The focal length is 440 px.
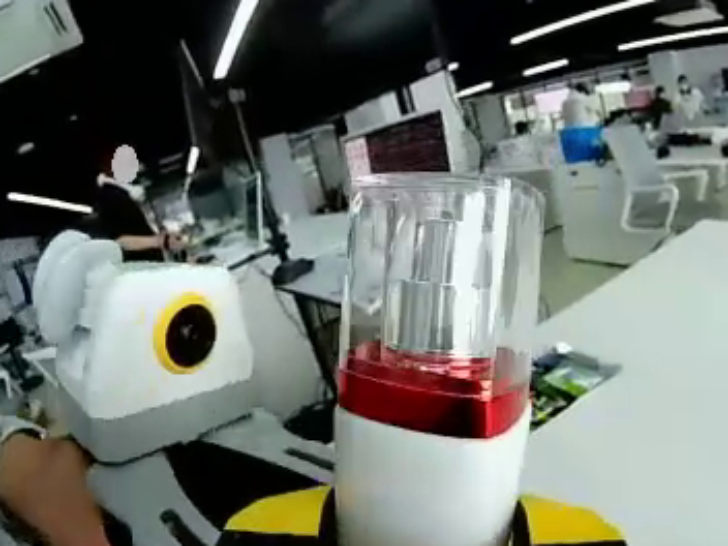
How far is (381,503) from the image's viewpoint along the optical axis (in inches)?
3.22

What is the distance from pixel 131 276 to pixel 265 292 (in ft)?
5.438

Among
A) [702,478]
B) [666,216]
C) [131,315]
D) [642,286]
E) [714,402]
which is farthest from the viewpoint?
[666,216]

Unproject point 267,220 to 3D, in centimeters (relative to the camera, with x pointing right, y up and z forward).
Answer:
(-35.3, 19.3, 156.5)

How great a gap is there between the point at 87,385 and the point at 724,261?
0.945 metres

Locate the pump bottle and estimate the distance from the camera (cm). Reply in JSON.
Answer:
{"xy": [433, 441], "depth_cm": 7.8}

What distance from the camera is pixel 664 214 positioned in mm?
1704

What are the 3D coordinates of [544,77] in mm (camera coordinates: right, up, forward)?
(2281, 2617, 4981)

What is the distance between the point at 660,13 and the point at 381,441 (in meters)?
6.414

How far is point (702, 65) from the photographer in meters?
3.943

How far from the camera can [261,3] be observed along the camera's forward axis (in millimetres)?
2882

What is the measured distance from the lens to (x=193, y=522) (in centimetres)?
11.1

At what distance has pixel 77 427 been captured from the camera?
4.93 inches

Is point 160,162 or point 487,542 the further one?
point 160,162

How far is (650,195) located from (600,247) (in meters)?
0.894

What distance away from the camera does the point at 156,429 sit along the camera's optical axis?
134 mm

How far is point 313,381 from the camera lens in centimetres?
185.8

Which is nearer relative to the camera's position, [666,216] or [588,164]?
[666,216]
